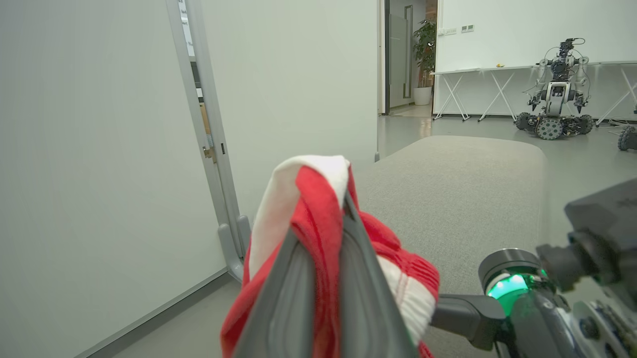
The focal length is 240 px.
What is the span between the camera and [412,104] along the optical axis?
5070 millimetres

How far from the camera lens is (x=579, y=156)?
1.920 meters

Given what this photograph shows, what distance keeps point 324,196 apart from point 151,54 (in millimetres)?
723

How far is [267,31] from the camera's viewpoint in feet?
2.656

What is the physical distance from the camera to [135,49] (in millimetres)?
563

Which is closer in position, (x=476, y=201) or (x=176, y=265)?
(x=476, y=201)

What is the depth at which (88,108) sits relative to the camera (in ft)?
1.691

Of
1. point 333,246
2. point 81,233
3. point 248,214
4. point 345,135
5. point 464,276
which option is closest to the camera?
point 333,246

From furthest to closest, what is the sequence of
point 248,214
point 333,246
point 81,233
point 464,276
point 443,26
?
point 443,26, point 248,214, point 81,233, point 464,276, point 333,246

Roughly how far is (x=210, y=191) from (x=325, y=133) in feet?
1.825

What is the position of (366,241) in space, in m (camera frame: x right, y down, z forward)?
(0.014, 0.021, 0.074)

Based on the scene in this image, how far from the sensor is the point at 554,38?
2632 millimetres

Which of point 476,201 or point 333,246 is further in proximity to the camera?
point 476,201

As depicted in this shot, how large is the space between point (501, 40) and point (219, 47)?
366.3 centimetres

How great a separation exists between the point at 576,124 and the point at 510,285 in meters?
3.384

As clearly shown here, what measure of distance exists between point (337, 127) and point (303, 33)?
42.2cm

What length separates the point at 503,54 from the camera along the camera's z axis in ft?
9.879

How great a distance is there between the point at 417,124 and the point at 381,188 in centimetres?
330.8

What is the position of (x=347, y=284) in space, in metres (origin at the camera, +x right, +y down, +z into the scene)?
(0.008, 0.031, 0.066)

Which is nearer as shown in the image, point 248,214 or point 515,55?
point 248,214

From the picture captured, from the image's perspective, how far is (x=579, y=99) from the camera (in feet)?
7.614

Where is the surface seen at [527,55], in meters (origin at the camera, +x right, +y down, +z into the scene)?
(2.529, -1.409, 2.852)

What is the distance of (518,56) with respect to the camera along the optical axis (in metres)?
2.911
